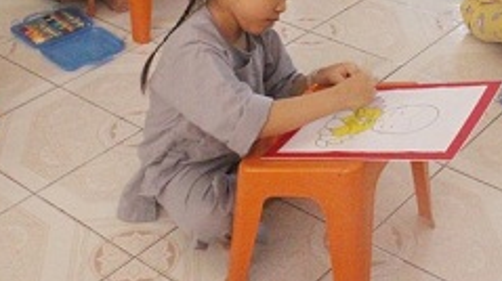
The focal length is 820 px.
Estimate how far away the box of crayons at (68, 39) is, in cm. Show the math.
Opposite edges: (11, 27), (124, 47)
Real size ≈ 33.7 cm
Size in pixels = √((124 − 11)² + (47 − 27)²) = 115 px
Distance from the camera = focal length × real size / size in pixels = 820 × 33.7 / 115 = 240.3 cm
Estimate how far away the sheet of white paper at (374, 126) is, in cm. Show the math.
Opposite edges: (270, 155), (498, 83)
Real size ≈ 41.1 cm
Size in pixels = √((498 − 270)² + (155 − 83)²) = 239 px
Distance from the camera = focal length × real size / size in pixels = 820 × 41.1 / 239 = 141.0 cm
